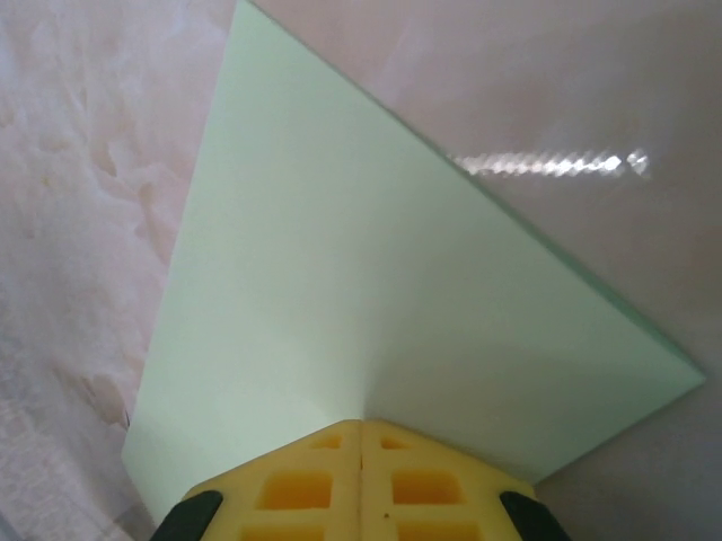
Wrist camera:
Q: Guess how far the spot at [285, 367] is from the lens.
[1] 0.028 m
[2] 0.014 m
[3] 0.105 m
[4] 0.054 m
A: 3
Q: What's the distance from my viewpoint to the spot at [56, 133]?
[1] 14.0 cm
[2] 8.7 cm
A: 1
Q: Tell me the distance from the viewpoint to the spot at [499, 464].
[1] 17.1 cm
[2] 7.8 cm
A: 2
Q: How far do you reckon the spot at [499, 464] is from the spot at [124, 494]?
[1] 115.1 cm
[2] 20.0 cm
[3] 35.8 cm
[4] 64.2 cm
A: 2
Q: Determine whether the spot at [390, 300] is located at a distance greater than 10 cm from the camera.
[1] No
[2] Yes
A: 1
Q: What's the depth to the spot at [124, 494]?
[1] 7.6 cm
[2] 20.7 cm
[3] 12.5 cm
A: 2
